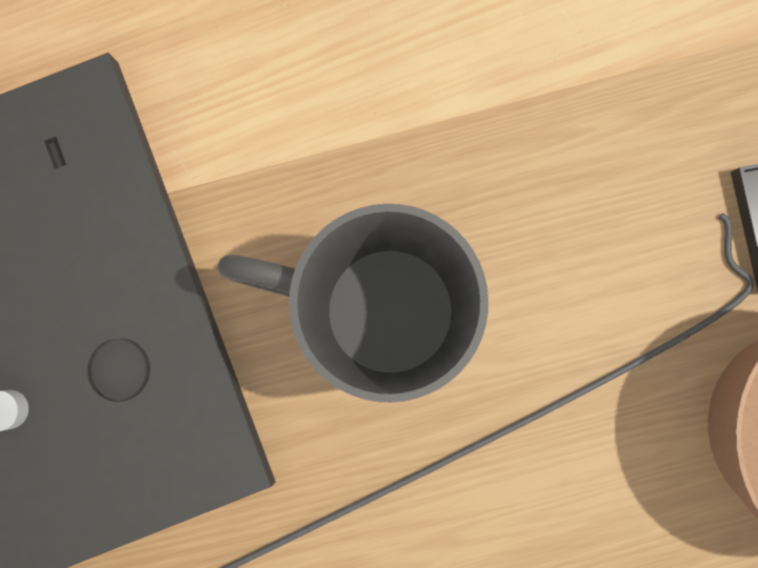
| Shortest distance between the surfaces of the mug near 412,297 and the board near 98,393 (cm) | 2.6 |
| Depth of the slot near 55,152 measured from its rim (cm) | 0.6 |
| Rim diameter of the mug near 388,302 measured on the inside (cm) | 6.8 |
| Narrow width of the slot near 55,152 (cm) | 0.6 |
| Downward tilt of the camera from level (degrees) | 85 |
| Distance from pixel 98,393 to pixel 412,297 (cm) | 15.0 |
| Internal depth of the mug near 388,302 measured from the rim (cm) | 7.2 |
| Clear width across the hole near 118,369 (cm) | 2.9 |
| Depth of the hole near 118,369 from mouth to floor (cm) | 0.5 |
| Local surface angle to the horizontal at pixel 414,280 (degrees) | 0 |
